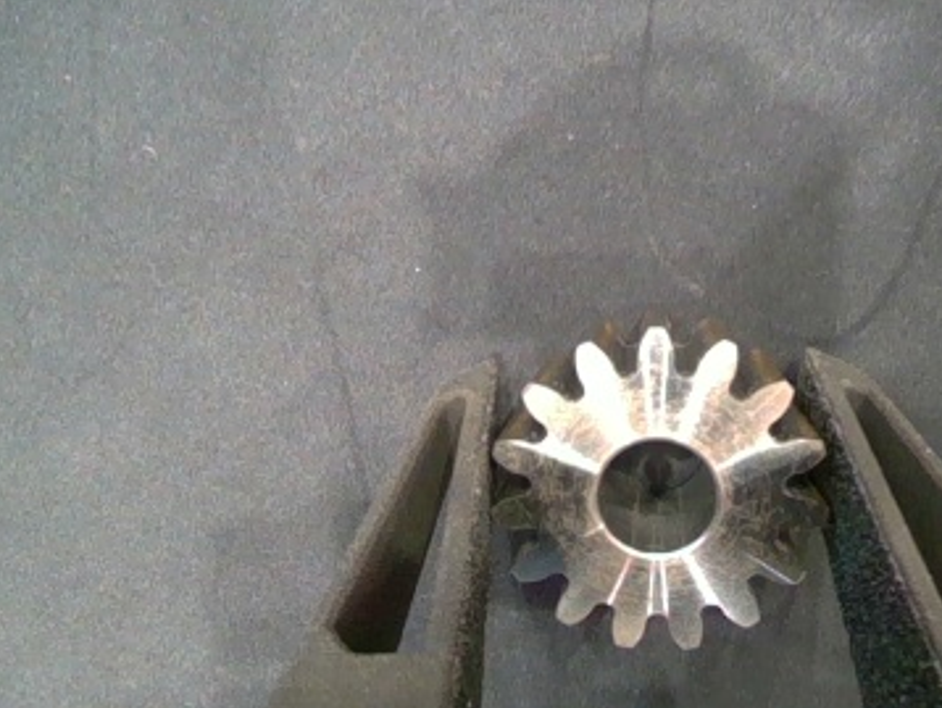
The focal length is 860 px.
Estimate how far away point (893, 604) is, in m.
0.083
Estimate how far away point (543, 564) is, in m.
0.112
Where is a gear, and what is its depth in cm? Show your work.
Position in the image: (664, 509)
Edges: (659, 327), (659, 614)
Apparent size = 614 − 327 = 287 px
True size ≈ 3.7 cm
Distance from the camera = focal length × true size / apparent size = 860 × 3.7 / 287 = 11.1 cm
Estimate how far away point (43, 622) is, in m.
0.148
